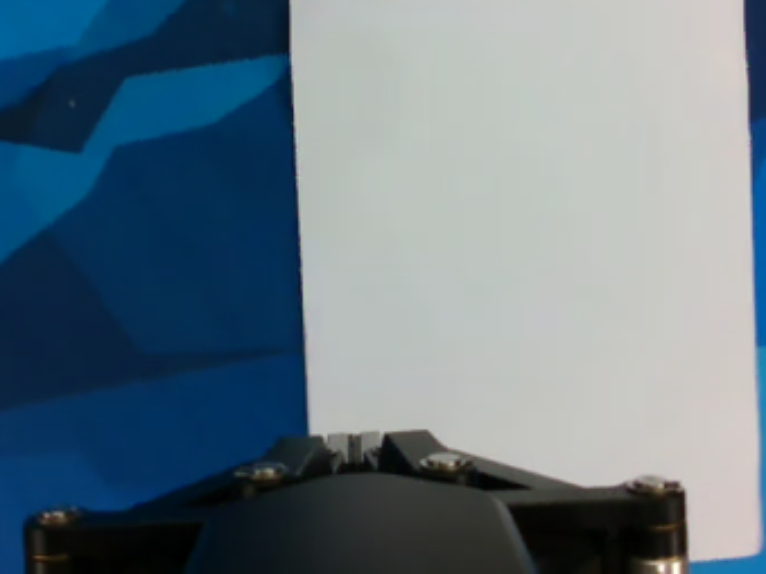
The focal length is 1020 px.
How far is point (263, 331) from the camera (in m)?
0.471
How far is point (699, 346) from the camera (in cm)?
48.1
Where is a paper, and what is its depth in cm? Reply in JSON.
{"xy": [520, 75], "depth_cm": 47.0}
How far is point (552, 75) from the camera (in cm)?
47.0
